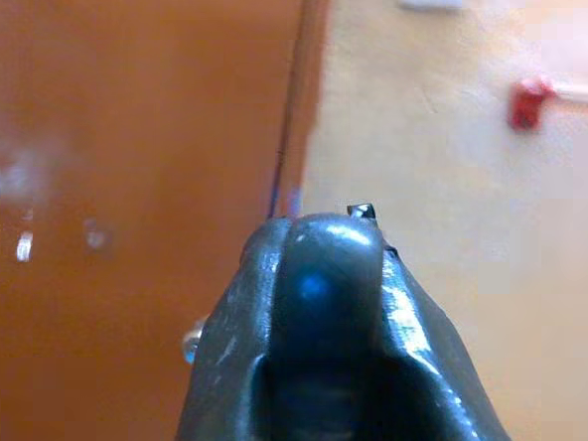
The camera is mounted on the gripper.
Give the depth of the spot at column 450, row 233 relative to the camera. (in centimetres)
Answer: 57.1 centimetres or so.
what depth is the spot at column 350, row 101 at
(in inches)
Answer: Approximately 23.5 inches.
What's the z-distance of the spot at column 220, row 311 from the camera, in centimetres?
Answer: The camera is 6.8 centimetres from the spot at column 220, row 311.
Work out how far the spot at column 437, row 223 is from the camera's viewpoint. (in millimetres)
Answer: About 574 millimetres.
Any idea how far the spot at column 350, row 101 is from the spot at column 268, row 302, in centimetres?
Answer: Estimated: 57.3 centimetres.
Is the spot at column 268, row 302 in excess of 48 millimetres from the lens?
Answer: yes
